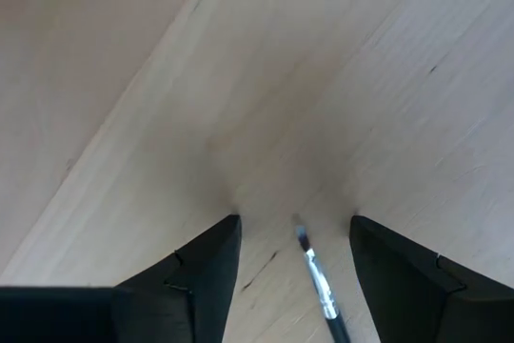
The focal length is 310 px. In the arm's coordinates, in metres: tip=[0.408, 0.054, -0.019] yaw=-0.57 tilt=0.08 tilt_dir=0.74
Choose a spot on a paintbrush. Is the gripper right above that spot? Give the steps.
Paintbrush: at (332, 313)
Spot straight below the gripper: (295, 228)
Error right in the image ≈ 0.012 m
Error up in the image ≈ -0.026 m
Image right, in the arm's axes = (cos(yaw), sin(yaw)) = (cos(-0.57), sin(-0.57)) = (0.842, -0.540)
Image up, in the arm's axes = (-sin(yaw), cos(yaw)) = (0.540, 0.842)
Move = error right · image right + error up · image up = 0.012 · (0.842, -0.540) + (-0.026) · (0.540, 0.842) = (-0.004, -0.028) m
Goal = tip + move = (0.408, 0.054) + (-0.004, -0.028) = (0.404, 0.026) m
Distance to move = √((-0.004)² + (-0.028)²) = 0.028 m
Lined up (within 0.02 m)? 0.028 ≥ 0.02, so no
